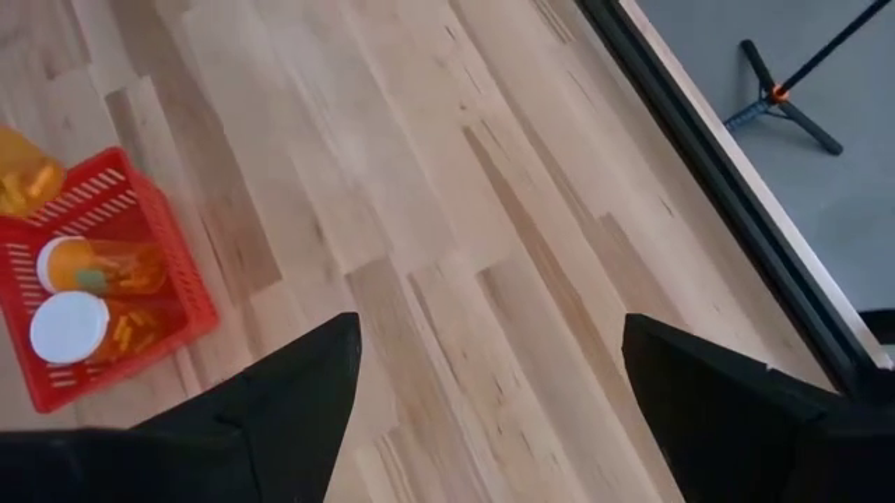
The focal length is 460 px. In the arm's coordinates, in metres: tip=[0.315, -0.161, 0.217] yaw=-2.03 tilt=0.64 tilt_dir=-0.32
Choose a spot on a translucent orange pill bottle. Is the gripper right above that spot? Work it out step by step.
Translucent orange pill bottle: pixel (32, 173)
Where the gripper would land: (501, 363)
Error right in the picture ≈ -0.245 m
Error up in the picture ≈ 0.092 m
Picture right, in the arm's axes = (cos(yaw), sin(yaw)) = (cos(-2.03), sin(-2.03)) = (-0.443, -0.896)
Picture up, in the arm's axes = (-sin(yaw), cos(yaw)) = (0.896, -0.443)
Move = error right * picture right + error up * picture up = -0.245 * (-0.443, -0.896) + 0.092 * (0.896, -0.443) = (0.191, 0.179) m
Target = tip + move = (0.315, -0.161) + (0.191, 0.179) = (0.506, 0.018) m
Length of the move = sqrt(0.191^2 + 0.179^2) = 0.262 m
Lined up (within 0.02 m)? 0.262 >= 0.02, so no
